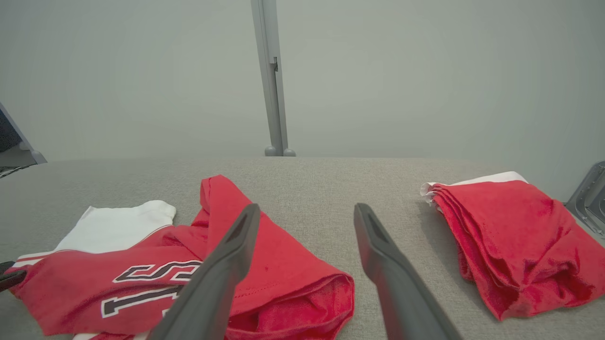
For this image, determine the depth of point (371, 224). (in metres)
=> About 0.090 metres from the camera.
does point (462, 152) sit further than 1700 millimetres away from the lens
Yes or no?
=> no
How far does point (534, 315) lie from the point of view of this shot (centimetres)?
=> Its depth is about 18.3 centimetres.
